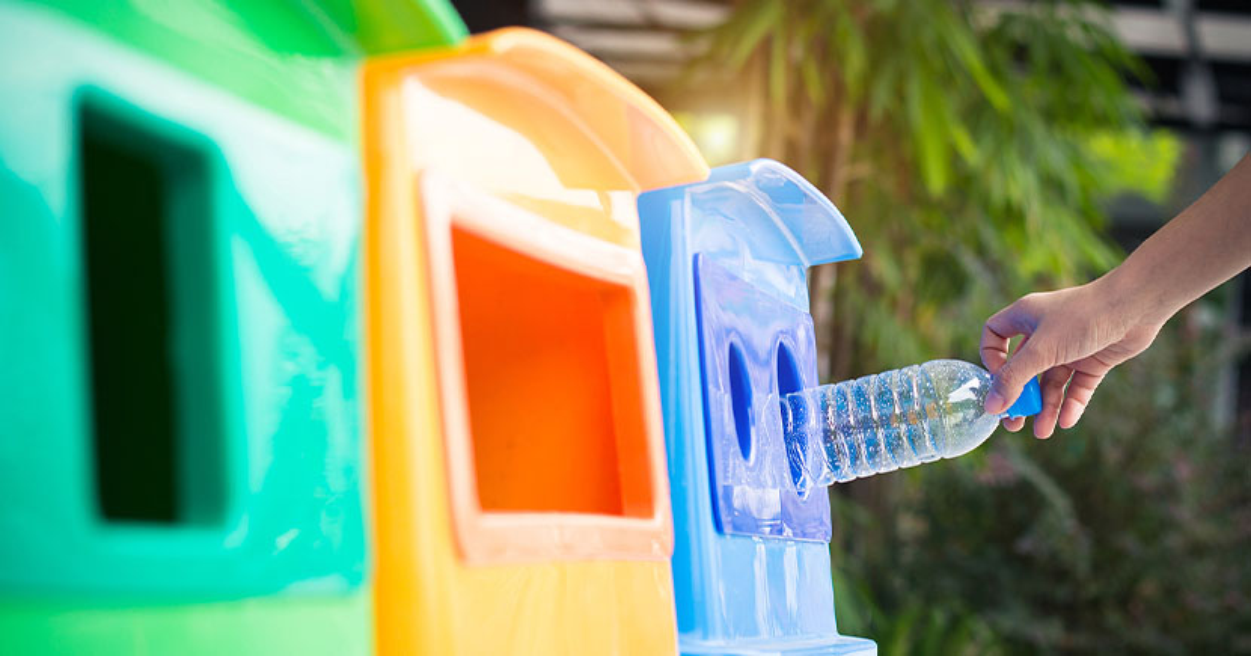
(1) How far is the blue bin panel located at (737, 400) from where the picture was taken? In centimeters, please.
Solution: about 111.4 cm
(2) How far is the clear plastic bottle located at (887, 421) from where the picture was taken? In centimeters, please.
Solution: about 127.4 cm
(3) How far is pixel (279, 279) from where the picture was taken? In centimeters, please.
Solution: about 76.8 cm
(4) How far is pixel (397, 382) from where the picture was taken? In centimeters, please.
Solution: about 81.5 cm
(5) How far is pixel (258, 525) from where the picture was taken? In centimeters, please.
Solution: about 74.4 cm
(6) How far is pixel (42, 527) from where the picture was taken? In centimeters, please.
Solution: about 67.4 cm
